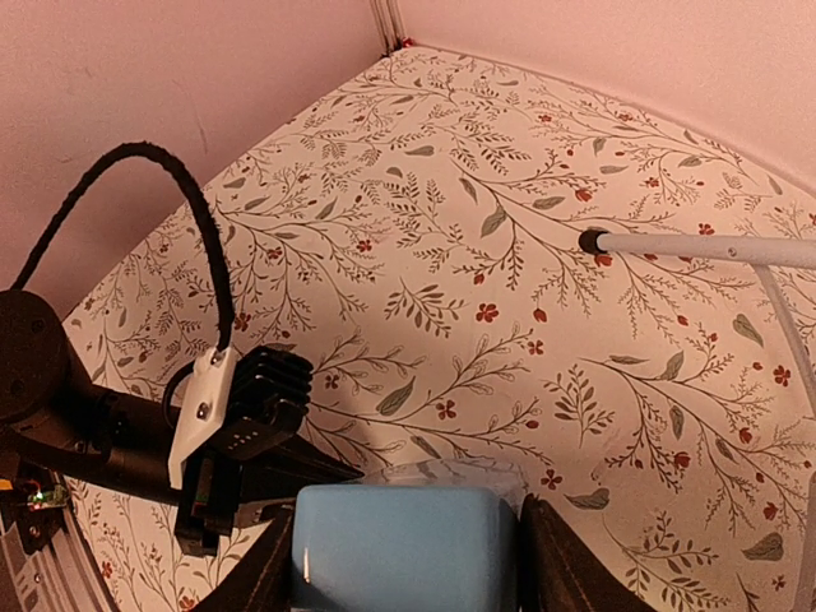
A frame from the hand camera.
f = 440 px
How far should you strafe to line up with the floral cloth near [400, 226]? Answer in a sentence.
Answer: The arm's lateral step to align the jaws with the floral cloth near [400, 226] is 0.3 inches left.
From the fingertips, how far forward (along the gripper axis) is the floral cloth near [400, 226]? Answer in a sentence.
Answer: The fingertips would come level with the floral cloth near [400, 226] after a forward move of 12.3 inches.
